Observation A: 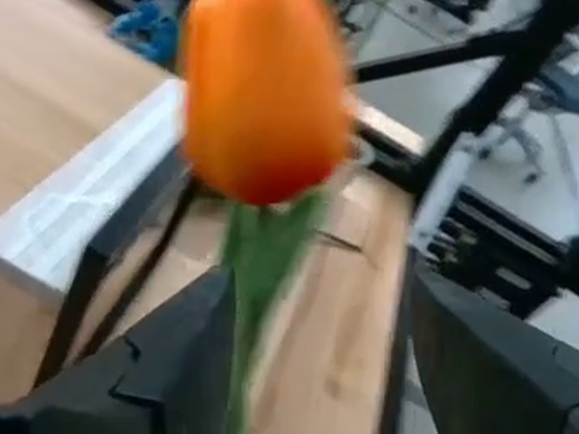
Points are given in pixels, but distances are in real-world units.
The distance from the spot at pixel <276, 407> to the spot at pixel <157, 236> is 17.0 centimeters.
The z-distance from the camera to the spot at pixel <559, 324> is 225.4 centimeters.
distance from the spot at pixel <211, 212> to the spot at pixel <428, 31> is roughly 332.7 centimeters
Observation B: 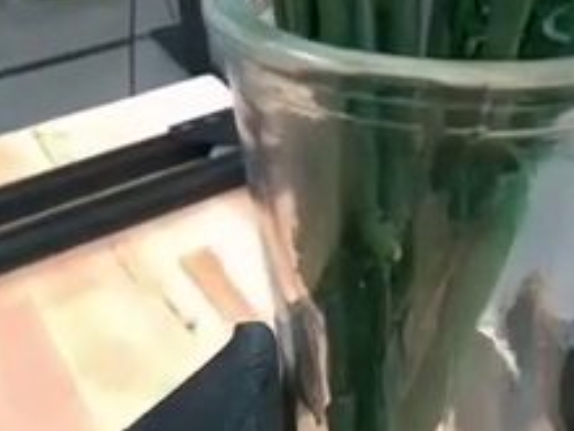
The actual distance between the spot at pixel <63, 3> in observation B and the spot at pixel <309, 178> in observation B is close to 343.5 centimeters.
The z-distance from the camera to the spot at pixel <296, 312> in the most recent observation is 8.8 centimeters.
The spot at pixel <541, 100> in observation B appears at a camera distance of 6.9 centimeters.
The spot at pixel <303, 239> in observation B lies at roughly 8.2 centimeters from the camera.
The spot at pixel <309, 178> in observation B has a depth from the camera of 7.8 centimeters.
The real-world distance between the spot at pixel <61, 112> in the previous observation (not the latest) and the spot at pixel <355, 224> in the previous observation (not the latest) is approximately 39.0 centimeters.
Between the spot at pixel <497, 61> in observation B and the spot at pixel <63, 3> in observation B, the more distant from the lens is the spot at pixel <63, 3> in observation B.
